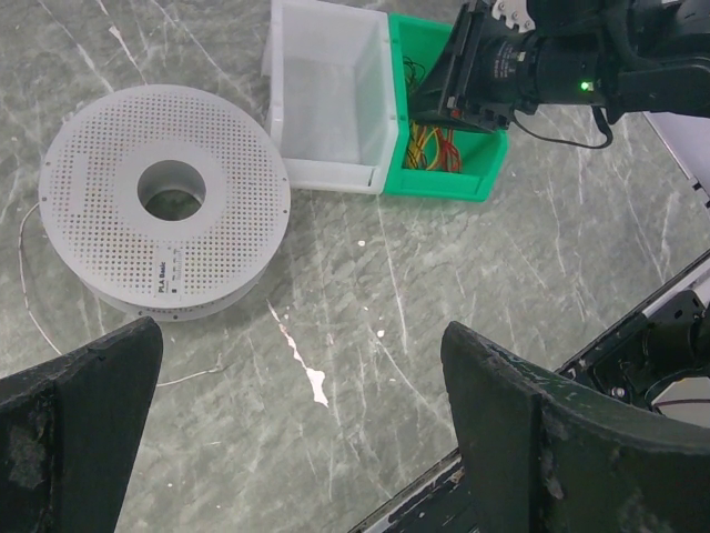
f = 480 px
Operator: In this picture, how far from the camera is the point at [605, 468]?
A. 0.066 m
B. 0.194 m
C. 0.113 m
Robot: A
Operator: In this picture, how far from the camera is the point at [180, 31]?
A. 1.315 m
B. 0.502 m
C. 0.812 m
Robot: B
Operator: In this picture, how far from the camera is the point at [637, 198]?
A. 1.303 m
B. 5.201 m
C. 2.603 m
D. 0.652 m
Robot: D
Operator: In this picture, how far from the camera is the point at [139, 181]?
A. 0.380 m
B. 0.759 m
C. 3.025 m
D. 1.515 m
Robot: A
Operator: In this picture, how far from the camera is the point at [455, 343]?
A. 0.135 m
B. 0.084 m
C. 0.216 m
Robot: A
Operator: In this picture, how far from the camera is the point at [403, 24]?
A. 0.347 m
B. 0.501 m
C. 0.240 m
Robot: B
